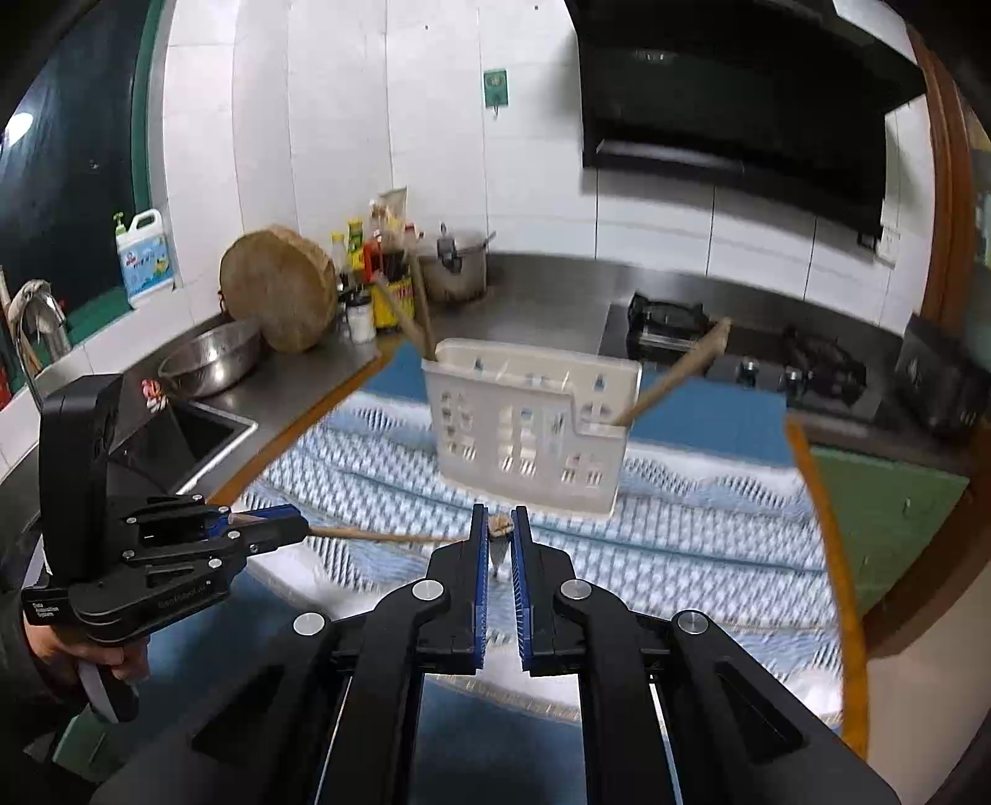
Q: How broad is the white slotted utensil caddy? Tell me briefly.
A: About 18.3 cm across.
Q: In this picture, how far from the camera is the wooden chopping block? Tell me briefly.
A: Around 70.3 cm.
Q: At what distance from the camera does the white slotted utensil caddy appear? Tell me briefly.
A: 33.3 cm or so.
